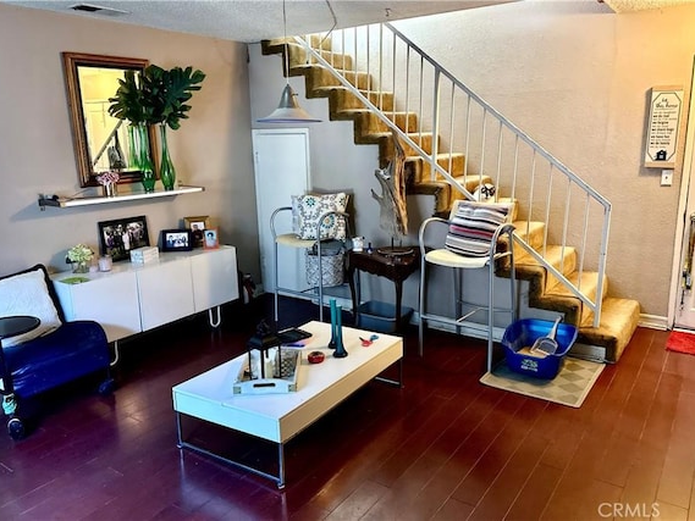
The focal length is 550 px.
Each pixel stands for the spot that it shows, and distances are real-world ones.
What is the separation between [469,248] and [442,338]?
94 cm

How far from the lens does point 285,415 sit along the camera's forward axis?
2.46 m

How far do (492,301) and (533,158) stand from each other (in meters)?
1.33

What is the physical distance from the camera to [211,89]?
483 centimetres

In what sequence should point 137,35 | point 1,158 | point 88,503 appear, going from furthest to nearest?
point 137,35 → point 1,158 → point 88,503

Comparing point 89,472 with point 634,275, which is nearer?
point 89,472

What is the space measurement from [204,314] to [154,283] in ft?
2.85

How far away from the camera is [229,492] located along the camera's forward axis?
252cm

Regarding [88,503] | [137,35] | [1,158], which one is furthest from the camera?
[137,35]

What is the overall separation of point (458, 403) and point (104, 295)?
2.43 meters

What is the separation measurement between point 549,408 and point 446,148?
262 cm

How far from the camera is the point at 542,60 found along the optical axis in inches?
173

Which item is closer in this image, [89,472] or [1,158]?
[89,472]

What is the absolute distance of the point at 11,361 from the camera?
3090 mm

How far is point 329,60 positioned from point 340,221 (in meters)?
1.54

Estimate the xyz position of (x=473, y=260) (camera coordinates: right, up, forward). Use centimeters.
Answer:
(81, 0, 356)

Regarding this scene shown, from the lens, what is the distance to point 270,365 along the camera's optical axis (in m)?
2.78

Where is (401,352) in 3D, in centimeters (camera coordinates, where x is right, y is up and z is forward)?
(33, -56, 335)

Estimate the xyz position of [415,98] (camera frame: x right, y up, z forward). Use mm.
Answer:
(622, 1477, 5019)

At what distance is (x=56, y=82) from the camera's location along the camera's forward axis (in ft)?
12.3

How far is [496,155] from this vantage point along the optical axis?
474 cm

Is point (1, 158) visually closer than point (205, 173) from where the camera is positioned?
Yes

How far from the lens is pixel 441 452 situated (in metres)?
2.79
